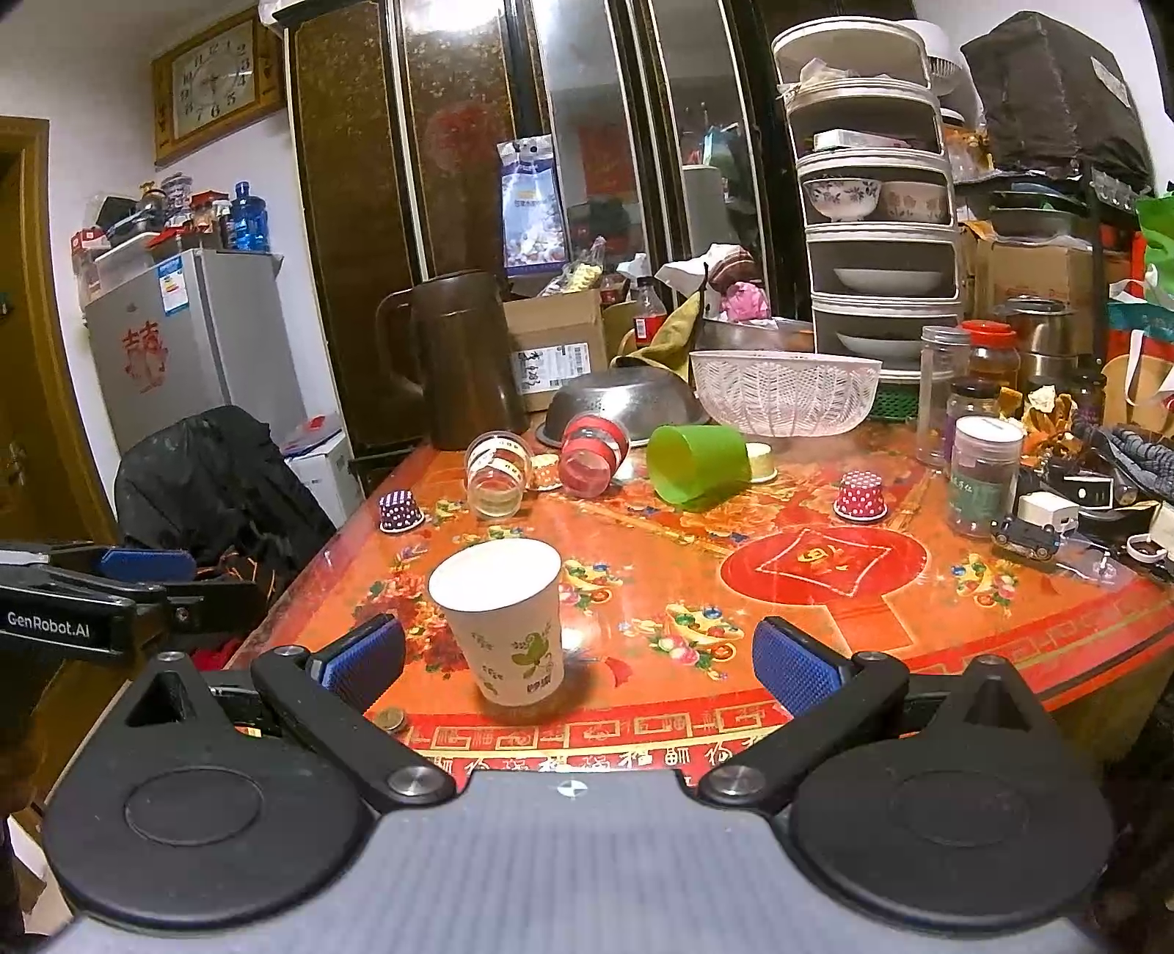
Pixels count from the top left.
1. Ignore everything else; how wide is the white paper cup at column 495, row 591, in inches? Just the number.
2
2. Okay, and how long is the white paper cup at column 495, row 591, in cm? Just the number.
9
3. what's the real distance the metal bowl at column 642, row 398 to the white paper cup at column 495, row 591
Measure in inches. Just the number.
19
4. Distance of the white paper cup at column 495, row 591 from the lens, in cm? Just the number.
27
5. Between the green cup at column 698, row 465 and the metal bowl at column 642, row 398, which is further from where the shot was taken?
metal bowl
